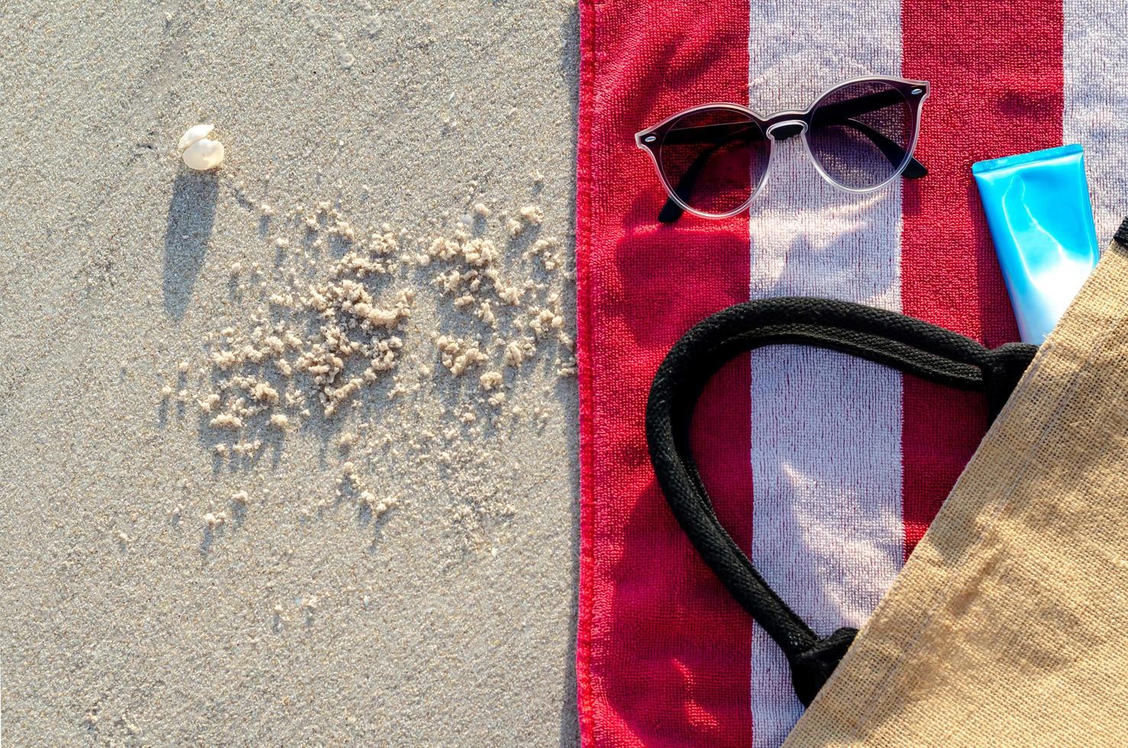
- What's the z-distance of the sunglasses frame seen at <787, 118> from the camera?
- Roughly 564 millimetres.
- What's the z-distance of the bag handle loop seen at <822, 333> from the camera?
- Roughly 553 millimetres.
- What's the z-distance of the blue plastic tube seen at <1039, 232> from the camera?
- Roughly 561 millimetres.
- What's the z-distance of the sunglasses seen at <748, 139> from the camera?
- Roughly 568 millimetres.
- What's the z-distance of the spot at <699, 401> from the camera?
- Roughly 578 millimetres.
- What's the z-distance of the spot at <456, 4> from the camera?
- Roughly 604 millimetres.
